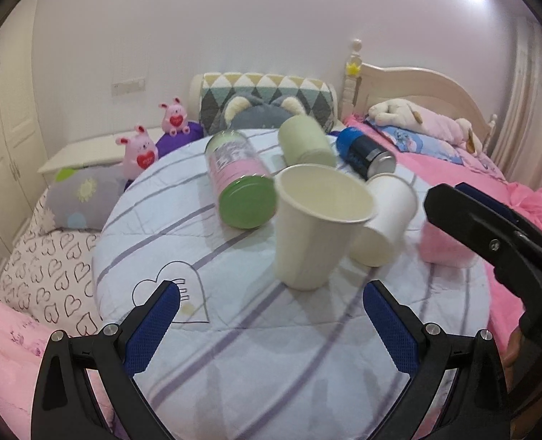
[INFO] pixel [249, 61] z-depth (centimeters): 94.5
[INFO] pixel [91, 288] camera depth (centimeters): 53.2
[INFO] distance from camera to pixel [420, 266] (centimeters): 20.5
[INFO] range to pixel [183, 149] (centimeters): 36.6
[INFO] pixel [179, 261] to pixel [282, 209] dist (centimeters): 11.0
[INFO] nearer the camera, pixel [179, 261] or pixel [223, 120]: pixel [179, 261]
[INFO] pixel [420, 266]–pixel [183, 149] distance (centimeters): 40.7
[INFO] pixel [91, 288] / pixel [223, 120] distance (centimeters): 84.3
